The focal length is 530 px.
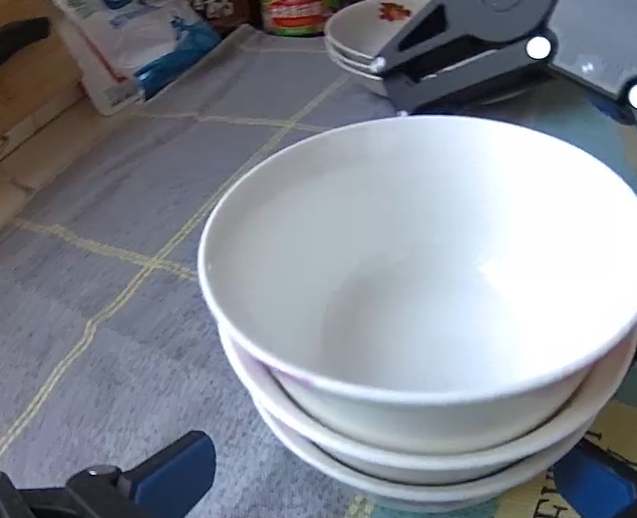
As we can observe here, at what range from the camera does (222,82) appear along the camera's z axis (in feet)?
1.47

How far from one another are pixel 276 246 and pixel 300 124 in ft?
0.74

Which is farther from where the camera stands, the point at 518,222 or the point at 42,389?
the point at 42,389

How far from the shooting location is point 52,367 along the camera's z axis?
224 mm

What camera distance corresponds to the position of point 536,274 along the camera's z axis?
0.14 metres

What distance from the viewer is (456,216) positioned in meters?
0.16

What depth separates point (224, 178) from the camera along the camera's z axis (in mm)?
322

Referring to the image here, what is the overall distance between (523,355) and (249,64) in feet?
1.37

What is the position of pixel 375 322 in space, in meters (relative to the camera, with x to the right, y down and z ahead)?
(0.017, 0.019, 0.159)

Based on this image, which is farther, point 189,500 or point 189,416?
point 189,416

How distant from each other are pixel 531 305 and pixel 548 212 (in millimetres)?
28

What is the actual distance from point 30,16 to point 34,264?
225mm

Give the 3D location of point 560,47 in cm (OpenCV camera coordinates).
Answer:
(7.3, -6.8, 14.2)

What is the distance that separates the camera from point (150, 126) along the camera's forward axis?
403 millimetres

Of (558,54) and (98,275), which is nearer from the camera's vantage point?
(558,54)

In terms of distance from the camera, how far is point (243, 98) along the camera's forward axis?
1.362 feet

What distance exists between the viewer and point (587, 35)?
0.14 m
